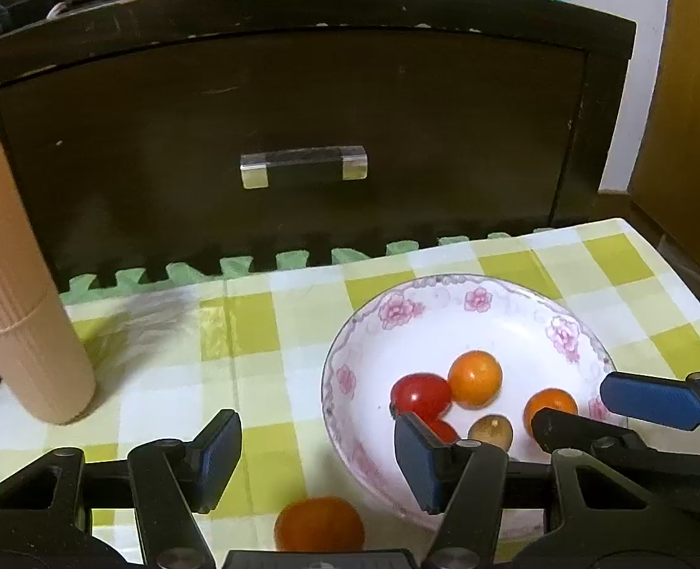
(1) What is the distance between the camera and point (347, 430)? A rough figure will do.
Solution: Around 24 centimeters.
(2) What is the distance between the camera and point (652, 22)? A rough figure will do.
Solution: Around 66 centimeters.
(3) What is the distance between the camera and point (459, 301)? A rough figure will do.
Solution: Around 32 centimeters.
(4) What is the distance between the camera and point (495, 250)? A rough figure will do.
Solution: Around 38 centimeters.
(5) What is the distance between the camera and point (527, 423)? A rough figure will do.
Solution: Around 25 centimeters.
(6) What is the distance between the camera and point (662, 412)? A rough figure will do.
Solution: Around 15 centimeters.
